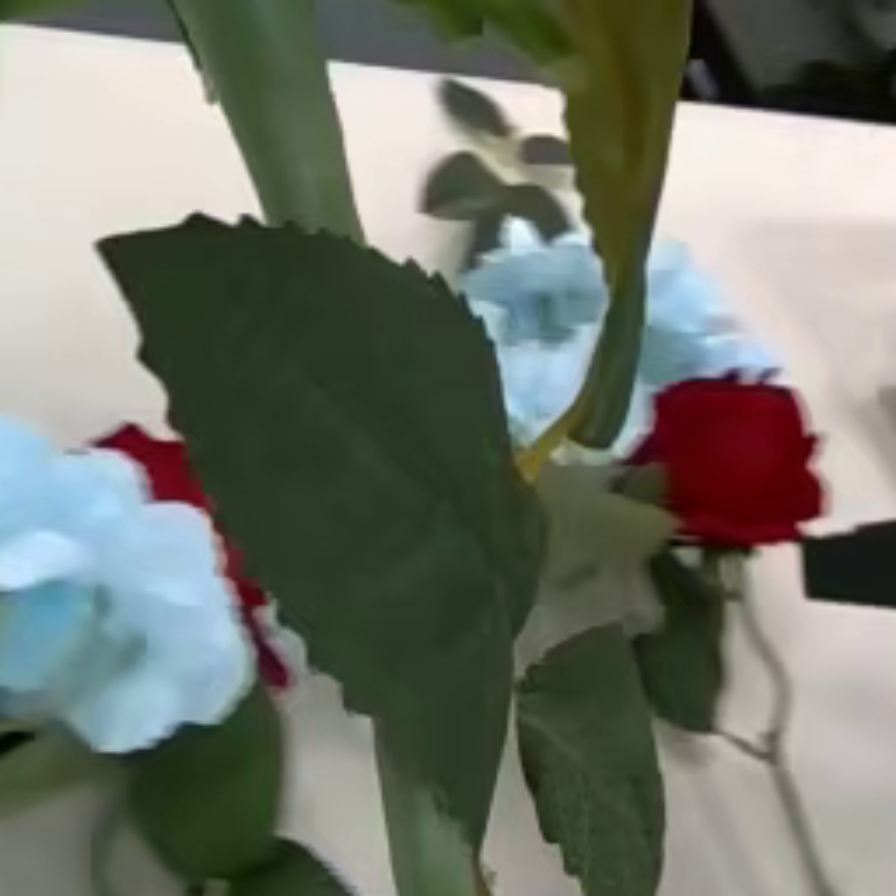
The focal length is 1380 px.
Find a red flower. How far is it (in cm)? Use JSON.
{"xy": [726, 460], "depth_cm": 52.0}
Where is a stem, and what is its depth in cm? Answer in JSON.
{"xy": [771, 747], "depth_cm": 57.0}
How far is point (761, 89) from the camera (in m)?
2.25
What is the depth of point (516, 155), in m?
0.72
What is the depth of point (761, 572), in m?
0.64
